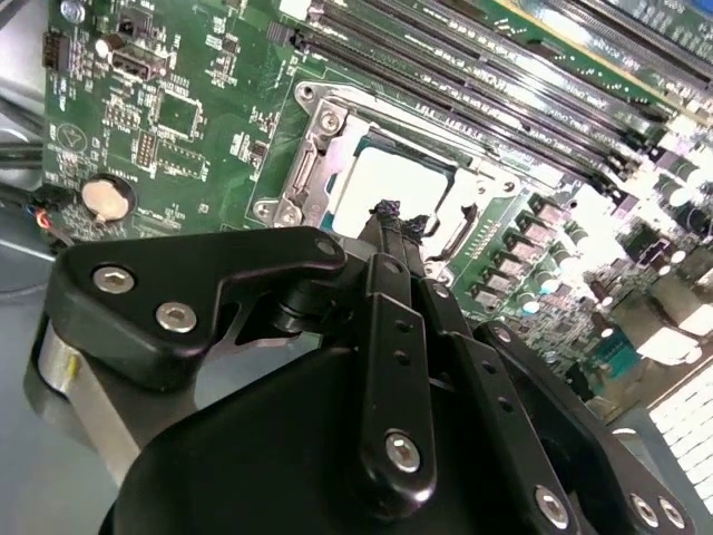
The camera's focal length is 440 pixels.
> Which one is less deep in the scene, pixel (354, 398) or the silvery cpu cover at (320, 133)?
pixel (354, 398)
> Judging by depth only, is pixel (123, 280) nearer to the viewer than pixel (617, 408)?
yes
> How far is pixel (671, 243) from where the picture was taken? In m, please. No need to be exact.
0.20 m
